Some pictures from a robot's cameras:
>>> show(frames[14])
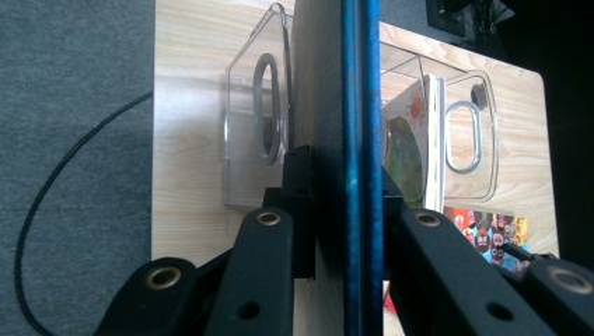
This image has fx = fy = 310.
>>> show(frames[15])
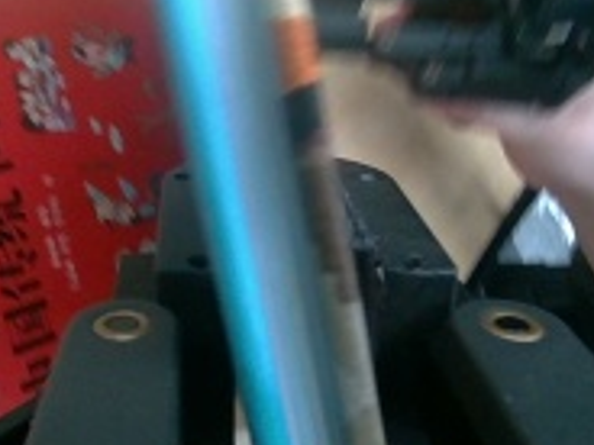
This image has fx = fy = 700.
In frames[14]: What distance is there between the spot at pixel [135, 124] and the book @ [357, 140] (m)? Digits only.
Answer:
0.942
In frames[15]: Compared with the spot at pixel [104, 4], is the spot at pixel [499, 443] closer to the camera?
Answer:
yes
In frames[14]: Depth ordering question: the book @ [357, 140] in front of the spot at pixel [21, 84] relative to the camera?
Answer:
yes
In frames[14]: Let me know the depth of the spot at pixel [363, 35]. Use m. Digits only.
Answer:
0.067
